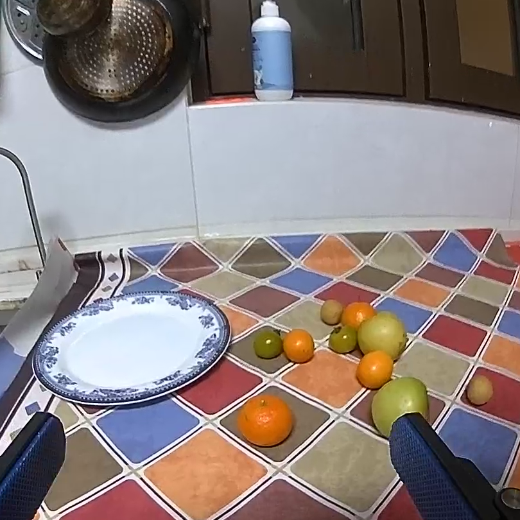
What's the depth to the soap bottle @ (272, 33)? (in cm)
47.3 cm
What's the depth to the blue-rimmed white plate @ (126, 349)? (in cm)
42.4 cm
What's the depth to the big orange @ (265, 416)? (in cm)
28.5 cm
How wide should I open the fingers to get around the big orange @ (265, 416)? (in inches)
1.6 in
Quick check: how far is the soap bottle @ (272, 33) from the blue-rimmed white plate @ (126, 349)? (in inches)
18.8 in
